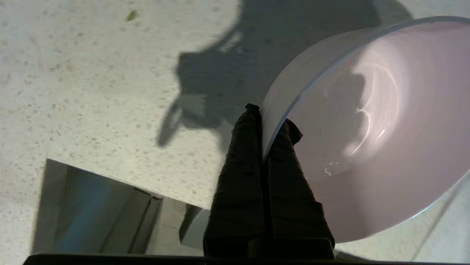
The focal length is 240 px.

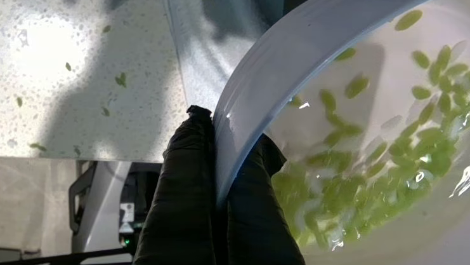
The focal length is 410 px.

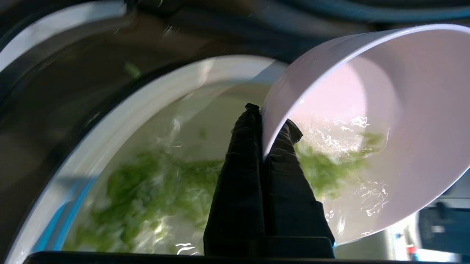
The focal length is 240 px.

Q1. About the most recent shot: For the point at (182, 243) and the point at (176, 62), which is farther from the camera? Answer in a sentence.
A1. The point at (182, 243) is more distant.

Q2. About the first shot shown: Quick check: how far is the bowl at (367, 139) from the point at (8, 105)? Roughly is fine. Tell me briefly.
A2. Around 27cm, point to point.

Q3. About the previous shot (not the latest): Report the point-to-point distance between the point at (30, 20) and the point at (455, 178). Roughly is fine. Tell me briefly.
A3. Around 32cm.

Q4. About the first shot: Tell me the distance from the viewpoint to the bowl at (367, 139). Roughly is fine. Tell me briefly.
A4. Approximately 18cm.

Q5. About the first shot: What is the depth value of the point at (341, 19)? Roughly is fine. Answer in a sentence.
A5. It's about 16cm away.

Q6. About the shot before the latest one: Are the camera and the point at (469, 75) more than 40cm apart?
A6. no

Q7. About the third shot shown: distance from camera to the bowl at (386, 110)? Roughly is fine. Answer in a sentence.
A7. The camera is 17cm from the bowl at (386, 110).

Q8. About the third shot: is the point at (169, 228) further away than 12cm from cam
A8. yes

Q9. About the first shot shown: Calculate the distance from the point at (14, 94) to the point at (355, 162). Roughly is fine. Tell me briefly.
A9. Straight line: 26cm.

